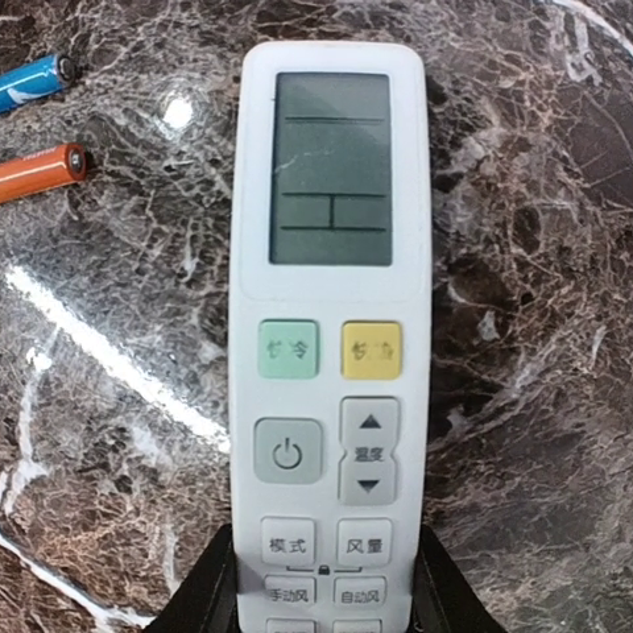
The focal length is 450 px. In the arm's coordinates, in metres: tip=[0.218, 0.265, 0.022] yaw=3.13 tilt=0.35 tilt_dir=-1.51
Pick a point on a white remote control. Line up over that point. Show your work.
White remote control: pixel (331, 260)
Spot straight below the gripper: (325, 547)
Gap right in the picture ≈ 0.001 m
Gap up in the picture ≈ 0.063 m
Picture right, in the arm's axes = (cos(yaw), sin(yaw)) = (cos(3.13), sin(3.13)) = (-1.000, 0.012)
Picture up, in the arm's axes = (-sin(yaw), cos(yaw)) = (-0.012, -1.000)
Move = gap right · picture right + gap up · picture up = 0.001 · (-1.000, 0.012) + 0.063 · (-0.012, -1.000) = (-0.002, -0.063) m
New position = tip + move = (0.218, 0.265) + (-0.002, -0.063) = (0.216, 0.202) m
Length of the move = √((-0.002)² + (-0.063)²) = 0.063 m
Lined up to begin with (within 0.02 m)? 0.063 ≥ 0.02, so no
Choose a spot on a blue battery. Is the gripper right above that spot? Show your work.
Blue battery: pixel (48, 75)
Spot straight below the gripper: (325, 547)
Gap right in the picture ≈ -0.070 m
Gap up in the picture ≈ 0.113 m
Picture right, in the arm's axes = (cos(yaw), sin(yaw)) = (cos(3.13), sin(3.13)) = (-1.000, 0.012)
Picture up, in the arm's axes = (-sin(yaw), cos(yaw)) = (-0.012, -1.000)
Move = gap right · picture right + gap up · picture up = -0.070 · (-1.000, 0.012) + 0.113 · (-0.012, -1.000) = (0.069, -0.114) m
New position = tip + move = (0.218, 0.265) + (0.069, -0.114) = (0.287, 0.151) m
Length of the move = √(0.069² + (-0.114)²) = 0.133 m
Lined up (within 0.02 m)? 0.133 ≥ 0.02, so no
